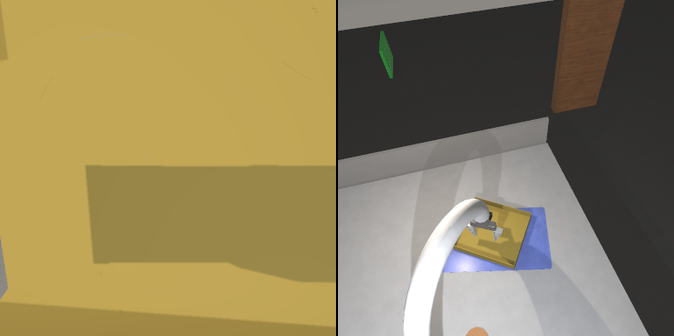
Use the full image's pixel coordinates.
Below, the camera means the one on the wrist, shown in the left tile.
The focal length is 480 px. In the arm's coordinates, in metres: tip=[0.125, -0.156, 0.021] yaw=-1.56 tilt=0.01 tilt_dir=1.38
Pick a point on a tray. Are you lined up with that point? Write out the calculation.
Tray: at (225, 154)
Going straight down, the gripper lands at: (214, 183)
Gap right in the picture ≈ 0.002 m
Gap up in the picture ≈ 0.009 m
Picture right, in the arm's axes = (cos(yaw), sin(yaw)) = (cos(-1.56), sin(-1.56)) = (0.011, -1.000)
Picture up, in the arm's axes = (-sin(yaw), cos(yaw)) = (1.000, 0.011)
Move = gap right × picture right + gap up × picture up = 0.002 × (0.011, -1.000) + 0.009 × (1.000, 0.011) = (0.009, -0.002) m
Target = tip + move = (0.125, -0.156) + (0.009, -0.002) = (0.134, -0.158) m
Length of the move = √(0.009² + (-0.002)²) = 0.009 m
Lined up (within 0.02 m)? 0.009 < 0.02, so yes
